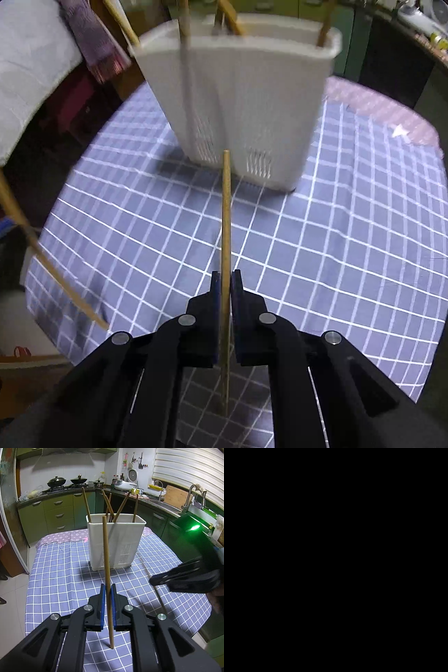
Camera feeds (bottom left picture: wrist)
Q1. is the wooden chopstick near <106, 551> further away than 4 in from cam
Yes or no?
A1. Yes.

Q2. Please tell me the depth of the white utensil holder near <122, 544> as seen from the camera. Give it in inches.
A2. 10.7 in.

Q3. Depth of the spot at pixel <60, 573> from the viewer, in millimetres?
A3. 298 mm.

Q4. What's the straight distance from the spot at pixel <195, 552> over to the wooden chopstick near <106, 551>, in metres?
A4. 0.845 m.

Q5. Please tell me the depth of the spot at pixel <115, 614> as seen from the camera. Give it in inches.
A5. 3.0 in.

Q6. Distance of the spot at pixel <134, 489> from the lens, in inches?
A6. 39.8 in.

